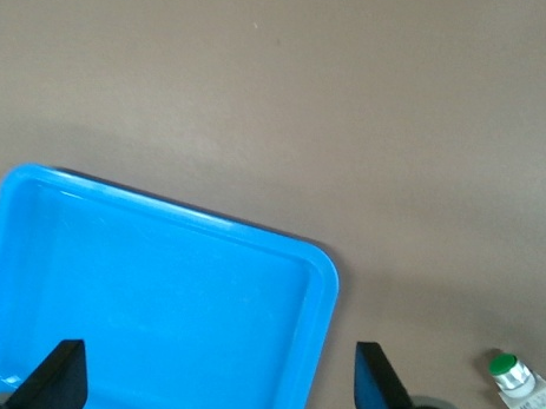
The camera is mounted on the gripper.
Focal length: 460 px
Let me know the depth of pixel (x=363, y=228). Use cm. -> About 41.3 cm.
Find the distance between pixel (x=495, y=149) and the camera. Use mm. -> About 396 mm.
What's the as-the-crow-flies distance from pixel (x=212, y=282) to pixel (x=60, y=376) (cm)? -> About 30.5 cm.
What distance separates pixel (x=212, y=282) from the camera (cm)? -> About 43.2 cm.
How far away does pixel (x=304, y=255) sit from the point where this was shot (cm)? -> About 39.0 cm.
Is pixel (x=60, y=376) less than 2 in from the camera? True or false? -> False.
